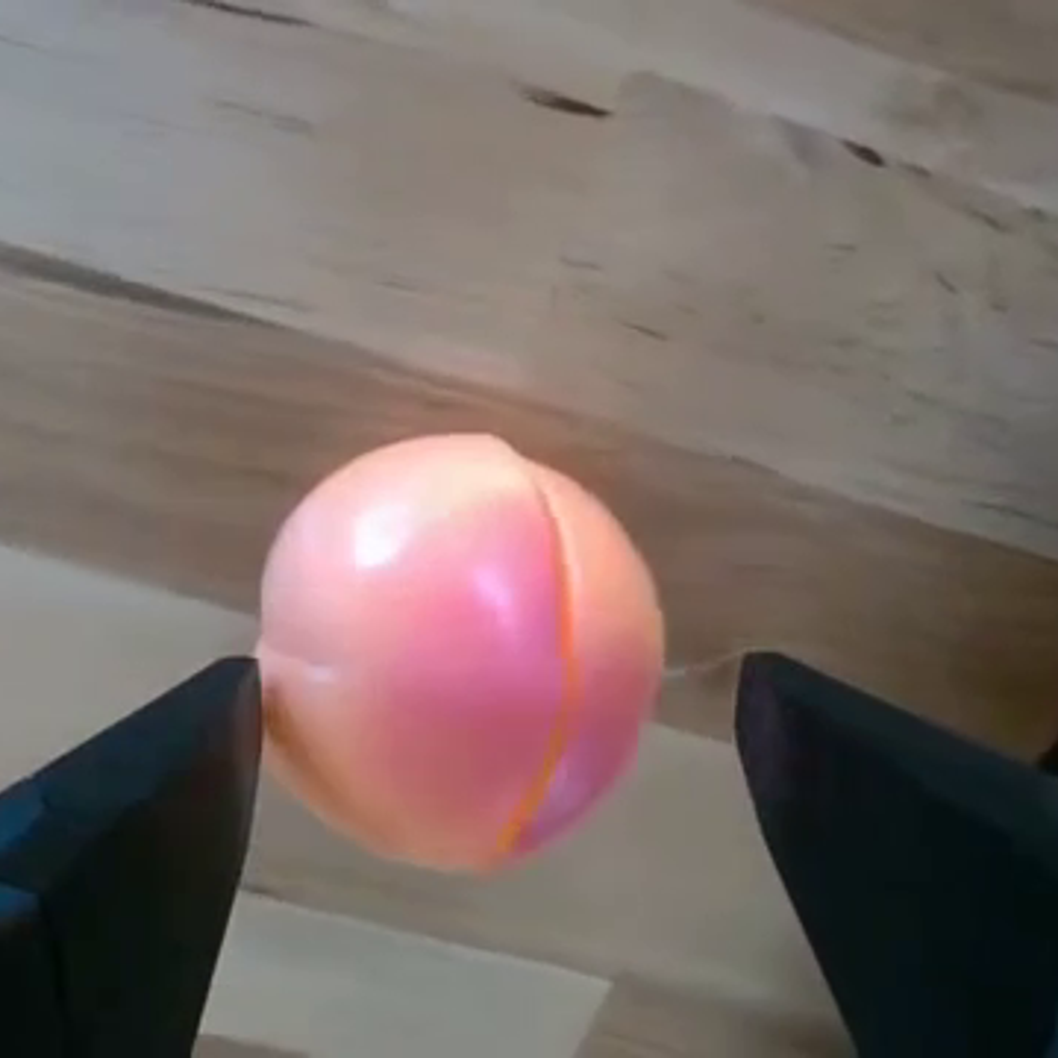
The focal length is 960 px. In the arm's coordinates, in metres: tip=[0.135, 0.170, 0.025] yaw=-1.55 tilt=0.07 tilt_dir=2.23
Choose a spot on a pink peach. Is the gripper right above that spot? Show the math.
Pink peach: at (462, 648)
Going straight down, the gripper lands at: (511, 696)
Offset right in the picture ≈ -0.005 m
Offset up in the picture ≈ 0.008 m
Picture right, in the arm's axes = (cos(yaw), sin(yaw)) = (cos(-1.55), sin(-1.55)) = (0.021, -1.000)
Picture up, in the arm's axes = (-sin(yaw), cos(yaw)) = (1.000, 0.021)
Move = offset right × picture right + offset up × picture up = -0.005 × (0.021, -1.000) + 0.008 × (1.000, 0.021) = (0.008, 0.005) m
Target = tip + move = (0.135, 0.170) + (0.008, 0.005) = (0.143, 0.175) m
Distance to move = √(0.008² + 0.005²) = 0.009 m
Lined up (within 0.02 m)? 0.009 < 0.02, so yes
